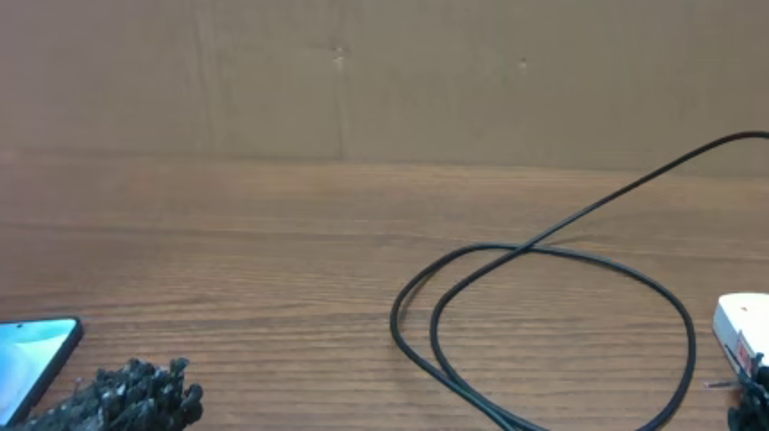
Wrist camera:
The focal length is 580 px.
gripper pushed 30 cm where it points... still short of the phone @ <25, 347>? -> no
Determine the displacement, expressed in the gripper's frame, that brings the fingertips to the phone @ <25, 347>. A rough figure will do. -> left by 27 cm; down by 17 cm; forward by 21 cm
